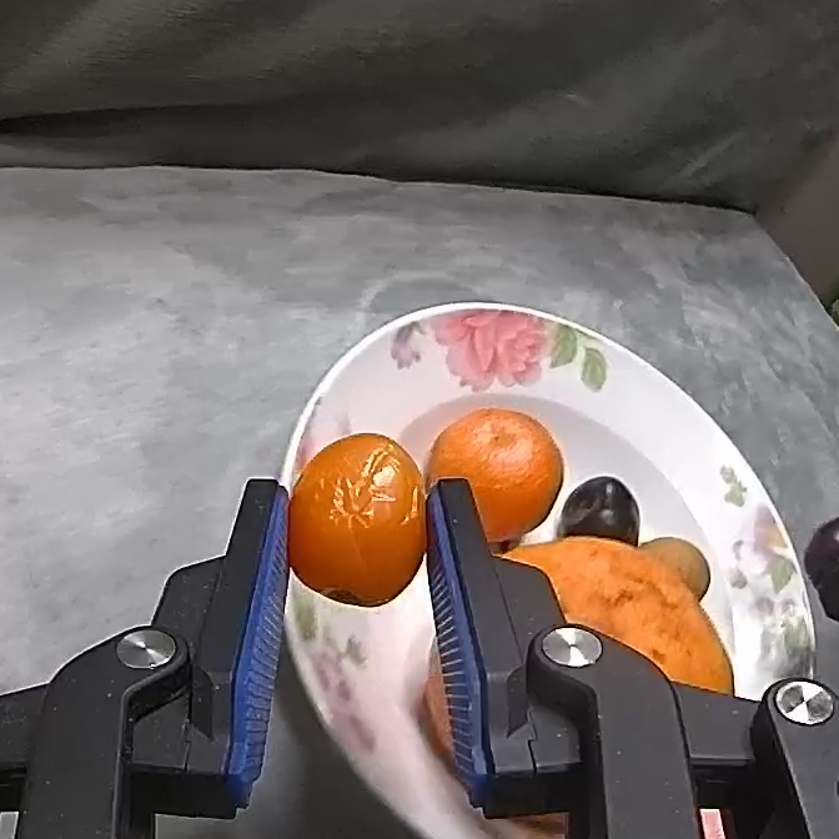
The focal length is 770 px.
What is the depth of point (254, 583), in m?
0.094
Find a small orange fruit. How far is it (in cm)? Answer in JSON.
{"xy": [356, 503], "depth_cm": 11.7}
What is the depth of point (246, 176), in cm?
28.7
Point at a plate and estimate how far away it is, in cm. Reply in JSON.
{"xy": [619, 420], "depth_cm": 25.0}
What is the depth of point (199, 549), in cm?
18.1
